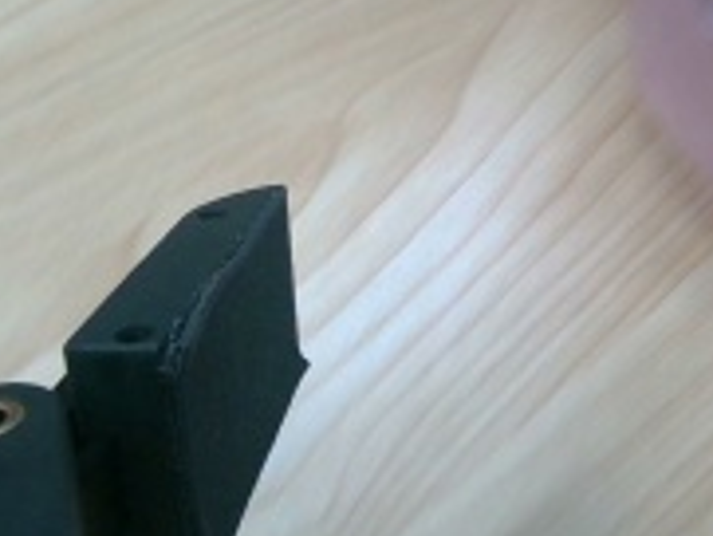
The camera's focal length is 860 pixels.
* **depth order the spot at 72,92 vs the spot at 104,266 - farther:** spot at 72,92
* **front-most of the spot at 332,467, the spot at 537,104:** spot at 332,467
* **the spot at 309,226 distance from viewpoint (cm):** 18.4
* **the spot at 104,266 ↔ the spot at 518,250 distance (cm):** 8.4
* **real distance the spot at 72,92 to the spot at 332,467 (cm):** 11.5
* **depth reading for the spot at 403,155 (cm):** 19.3
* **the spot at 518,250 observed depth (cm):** 17.5
